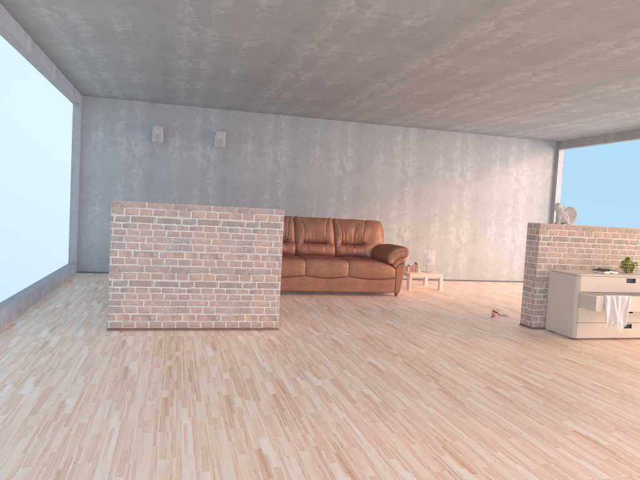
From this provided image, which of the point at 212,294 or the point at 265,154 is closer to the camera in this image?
the point at 212,294

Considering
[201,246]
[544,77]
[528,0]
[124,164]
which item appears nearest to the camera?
[528,0]

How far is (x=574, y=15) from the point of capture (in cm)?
373

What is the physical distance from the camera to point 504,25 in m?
4.01

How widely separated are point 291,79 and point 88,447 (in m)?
4.54

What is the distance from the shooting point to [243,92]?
270 inches

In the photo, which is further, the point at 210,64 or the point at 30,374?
the point at 210,64

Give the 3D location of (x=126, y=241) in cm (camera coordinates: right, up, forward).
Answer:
(-157, -1, 450)

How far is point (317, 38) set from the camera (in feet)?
14.9

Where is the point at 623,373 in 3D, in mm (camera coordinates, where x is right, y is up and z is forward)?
(2217, -975, 4050)

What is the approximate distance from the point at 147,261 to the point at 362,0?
2.60m

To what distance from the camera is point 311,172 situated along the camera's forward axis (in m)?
8.58

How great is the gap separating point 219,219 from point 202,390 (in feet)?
5.95

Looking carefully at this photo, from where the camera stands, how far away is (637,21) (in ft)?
12.4

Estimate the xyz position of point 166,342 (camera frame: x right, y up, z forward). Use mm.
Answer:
(-1173, -781, 4237)

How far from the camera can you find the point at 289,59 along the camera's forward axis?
5235 millimetres

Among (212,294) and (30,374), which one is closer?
(30,374)

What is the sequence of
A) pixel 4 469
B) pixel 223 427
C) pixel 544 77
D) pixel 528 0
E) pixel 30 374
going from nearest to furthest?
pixel 4 469, pixel 223 427, pixel 30 374, pixel 528 0, pixel 544 77

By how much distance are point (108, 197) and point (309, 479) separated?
6.57 metres

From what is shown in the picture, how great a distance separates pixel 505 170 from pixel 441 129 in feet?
4.74

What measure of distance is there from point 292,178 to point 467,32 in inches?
182

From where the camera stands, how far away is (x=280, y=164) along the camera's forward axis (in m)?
8.46

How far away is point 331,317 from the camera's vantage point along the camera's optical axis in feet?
18.2
